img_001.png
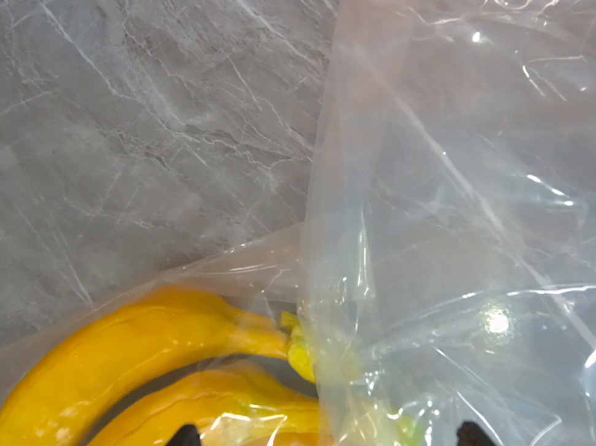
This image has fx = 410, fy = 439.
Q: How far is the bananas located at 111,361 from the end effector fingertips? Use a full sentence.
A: The gap between the jaw tips and the bananas located at 111,361 is about 106 mm.
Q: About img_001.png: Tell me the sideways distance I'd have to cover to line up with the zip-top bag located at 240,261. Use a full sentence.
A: To line the gripper up with the zip-top bag located at 240,261, it needs to move 49 mm to the left.
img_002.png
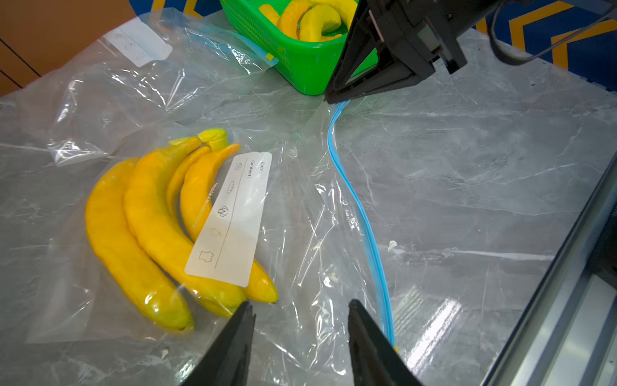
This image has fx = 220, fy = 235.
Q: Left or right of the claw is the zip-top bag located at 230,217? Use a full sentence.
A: Horizontally, the zip-top bag located at 230,217 is offset from the gripper to the left.
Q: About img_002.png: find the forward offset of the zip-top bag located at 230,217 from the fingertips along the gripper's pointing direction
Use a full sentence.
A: Moving straight along its axis, the tool tip reaches the level of the zip-top bag located at 230,217 after 112 mm.
